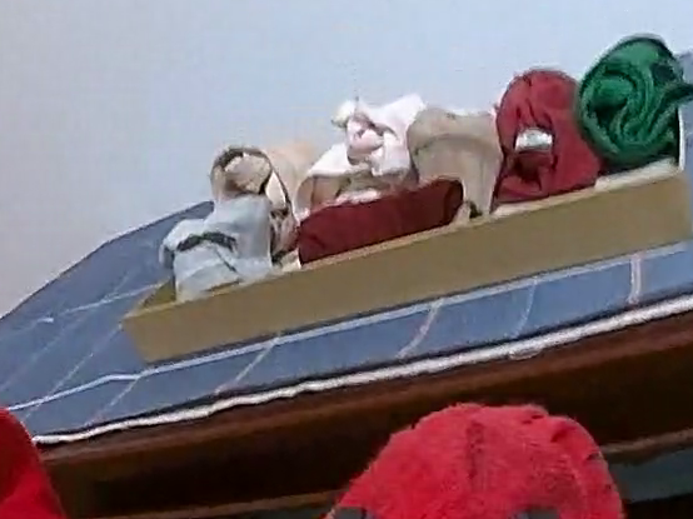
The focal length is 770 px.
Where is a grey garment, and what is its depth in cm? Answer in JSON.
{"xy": [210, 253], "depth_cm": 41.9}
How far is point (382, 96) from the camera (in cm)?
81.4
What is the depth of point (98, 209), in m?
0.958
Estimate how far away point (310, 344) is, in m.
0.355
